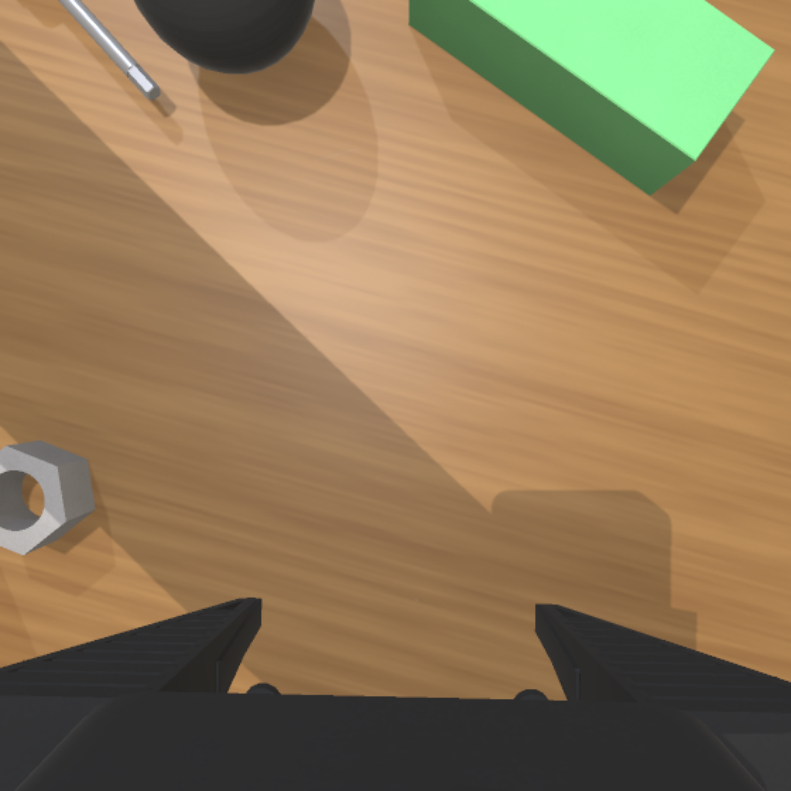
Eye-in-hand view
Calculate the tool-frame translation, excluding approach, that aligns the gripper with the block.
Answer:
Right by 61 mm, up by 147 mm.
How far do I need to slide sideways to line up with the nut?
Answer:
Left by 112 mm.
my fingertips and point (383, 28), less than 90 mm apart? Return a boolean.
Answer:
False
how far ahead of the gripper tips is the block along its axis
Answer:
34 mm.
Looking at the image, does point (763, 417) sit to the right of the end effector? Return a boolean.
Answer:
True
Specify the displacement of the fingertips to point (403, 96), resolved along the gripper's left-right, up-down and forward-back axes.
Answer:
Right by 1 mm, up by 156 mm, forward by 65 mm.
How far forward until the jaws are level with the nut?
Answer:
49 mm.
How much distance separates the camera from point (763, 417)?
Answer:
188 mm.
